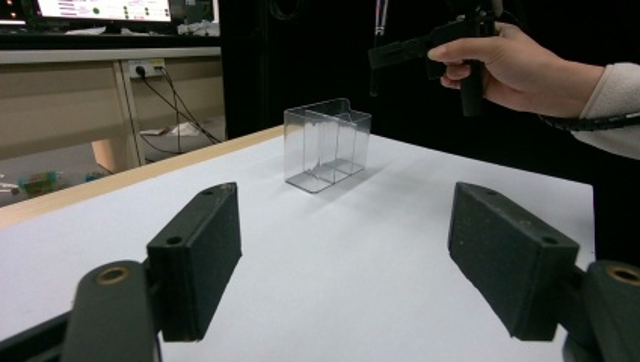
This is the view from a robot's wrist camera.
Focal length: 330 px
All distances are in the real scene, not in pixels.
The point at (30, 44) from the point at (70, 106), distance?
The distance separating the point at (30, 44) and the point at (70, 106) is roughly 32.0 centimeters.
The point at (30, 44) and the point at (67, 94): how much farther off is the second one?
How much farther the point at (67, 94) is than the point at (30, 44) from the camera: 24.8 centimeters.
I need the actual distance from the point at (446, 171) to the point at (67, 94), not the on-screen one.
The point at (446, 171) and the point at (67, 94) sit about 156.3 centimeters from each other.
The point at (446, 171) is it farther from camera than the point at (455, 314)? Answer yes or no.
yes
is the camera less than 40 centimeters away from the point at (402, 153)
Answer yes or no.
no
